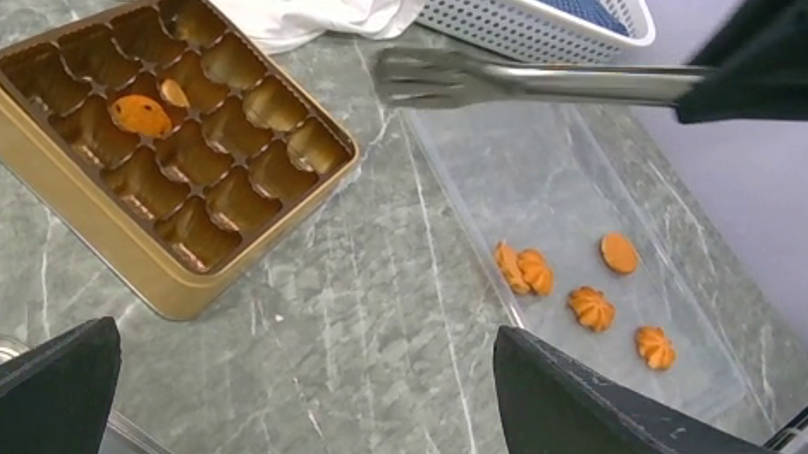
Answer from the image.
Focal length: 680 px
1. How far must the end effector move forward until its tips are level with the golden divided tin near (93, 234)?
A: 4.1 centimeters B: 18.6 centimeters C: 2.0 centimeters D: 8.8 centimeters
B
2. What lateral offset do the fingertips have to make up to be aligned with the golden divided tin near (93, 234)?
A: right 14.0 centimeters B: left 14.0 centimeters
B
